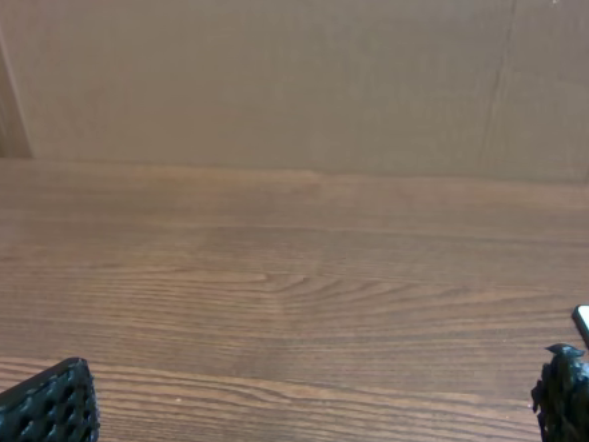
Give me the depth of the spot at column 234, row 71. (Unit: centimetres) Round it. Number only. 56
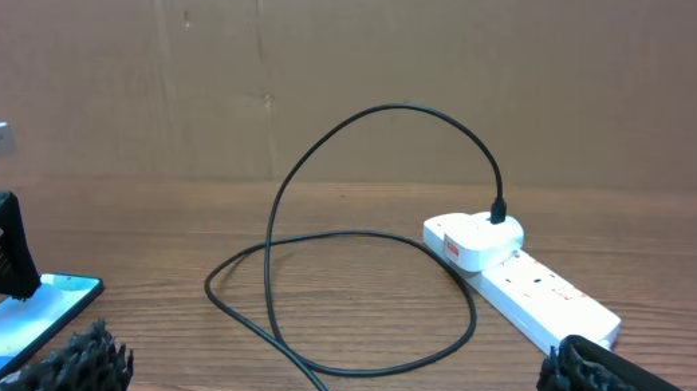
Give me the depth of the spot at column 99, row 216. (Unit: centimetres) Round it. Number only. 56
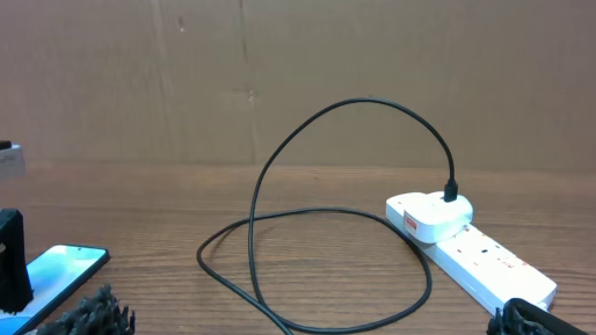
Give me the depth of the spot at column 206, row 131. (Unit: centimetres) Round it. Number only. 65
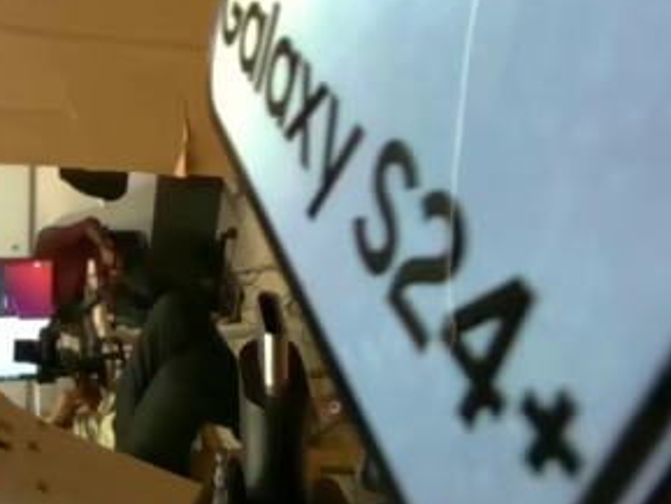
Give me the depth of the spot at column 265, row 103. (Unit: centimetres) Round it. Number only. 8
